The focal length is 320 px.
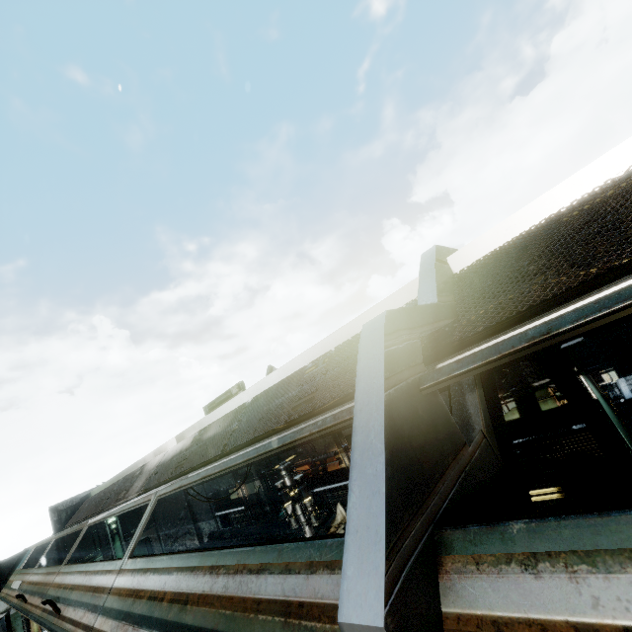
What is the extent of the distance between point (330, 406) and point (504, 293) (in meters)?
1.83

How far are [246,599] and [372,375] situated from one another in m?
1.39

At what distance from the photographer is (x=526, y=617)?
847mm

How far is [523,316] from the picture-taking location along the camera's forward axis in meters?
2.06

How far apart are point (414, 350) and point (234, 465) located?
6.13 ft

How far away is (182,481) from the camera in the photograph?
341cm

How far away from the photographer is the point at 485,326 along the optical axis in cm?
229

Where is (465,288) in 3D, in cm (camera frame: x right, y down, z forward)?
(133, -24, 280)

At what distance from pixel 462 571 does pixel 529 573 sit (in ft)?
0.67

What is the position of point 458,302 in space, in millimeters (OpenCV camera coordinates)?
(1237, -116, 2738)

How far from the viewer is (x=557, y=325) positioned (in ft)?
4.08

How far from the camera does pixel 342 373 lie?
3.46 metres

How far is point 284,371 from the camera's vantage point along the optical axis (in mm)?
5066

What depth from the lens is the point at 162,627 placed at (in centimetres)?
211

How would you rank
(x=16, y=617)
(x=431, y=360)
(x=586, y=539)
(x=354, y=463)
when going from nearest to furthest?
(x=586, y=539) → (x=354, y=463) → (x=431, y=360) → (x=16, y=617)

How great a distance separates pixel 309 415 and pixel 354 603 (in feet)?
7.92

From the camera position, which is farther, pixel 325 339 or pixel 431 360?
pixel 325 339

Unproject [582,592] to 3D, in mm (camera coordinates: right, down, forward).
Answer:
(673, 698, 799)

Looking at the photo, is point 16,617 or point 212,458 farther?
point 16,617

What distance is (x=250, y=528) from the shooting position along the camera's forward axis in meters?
14.8

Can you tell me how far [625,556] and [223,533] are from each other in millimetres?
17991

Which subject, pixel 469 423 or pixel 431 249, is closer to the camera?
pixel 469 423

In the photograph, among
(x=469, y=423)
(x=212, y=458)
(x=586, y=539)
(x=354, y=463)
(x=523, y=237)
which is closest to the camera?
(x=586, y=539)
